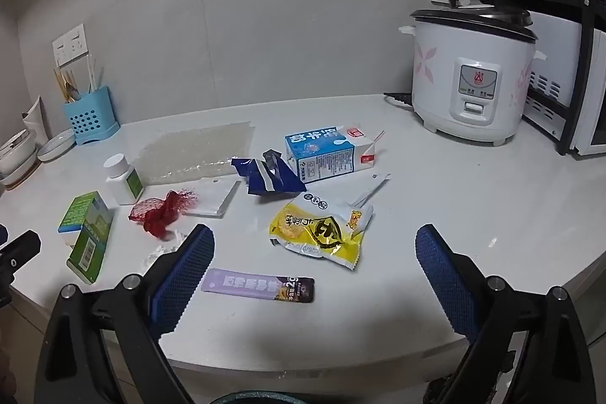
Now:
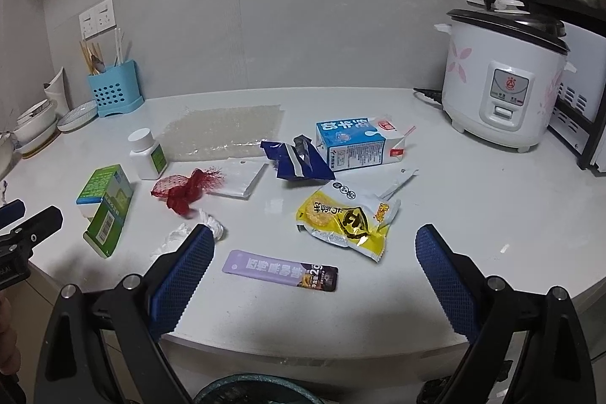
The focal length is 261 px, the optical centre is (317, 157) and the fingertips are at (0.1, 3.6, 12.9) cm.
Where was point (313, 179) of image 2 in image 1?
[284, 192]
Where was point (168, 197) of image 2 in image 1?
[145, 221]
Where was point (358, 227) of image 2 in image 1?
[330, 236]
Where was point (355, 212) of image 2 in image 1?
[327, 222]
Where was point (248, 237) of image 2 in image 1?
[223, 254]
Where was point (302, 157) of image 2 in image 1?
[272, 171]
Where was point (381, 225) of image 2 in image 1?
[355, 232]
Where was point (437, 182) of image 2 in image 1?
[410, 184]
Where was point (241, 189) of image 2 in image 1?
[214, 208]
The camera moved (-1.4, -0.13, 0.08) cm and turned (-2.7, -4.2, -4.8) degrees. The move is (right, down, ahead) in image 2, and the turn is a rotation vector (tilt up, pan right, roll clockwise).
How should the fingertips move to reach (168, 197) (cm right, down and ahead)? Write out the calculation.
Same point in image 1: (145, 221)
Lens distortion: too large to triangulate
Depth ≈ 26.3 cm
Right of the camera ≈ -17.2 cm
Down from the camera ≈ 4.7 cm
From the fingertips = (right, down, depth) - fingertips = (-17.2, 4.7, 26.3) - (0.1, 3.6, 12.9) = (-17.3, 1.1, 13.4) cm
If I closed now, would that point be between the fingertips? no
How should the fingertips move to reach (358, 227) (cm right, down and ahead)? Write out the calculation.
Same point in image 1: (330, 236)
Lens distortion: too large to triangulate
Depth ≈ 22.7 cm
Right of the camera ≈ 3.7 cm
Down from the camera ≈ 6.3 cm
From the fingertips = (right, down, depth) - fingertips = (3.7, 6.3, 22.7) - (0.1, 3.6, 12.9) = (3.6, 2.7, 9.8) cm
If I closed now, would that point be between the fingertips? no
